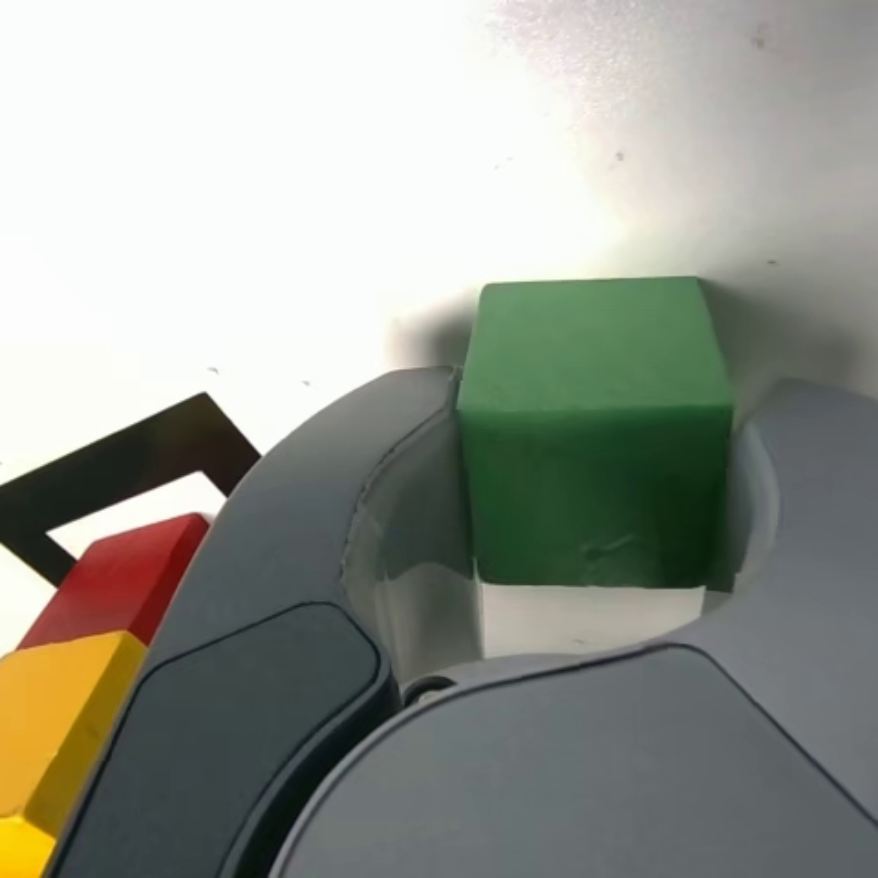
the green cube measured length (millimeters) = 53
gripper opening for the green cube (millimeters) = 38
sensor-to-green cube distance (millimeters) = 100
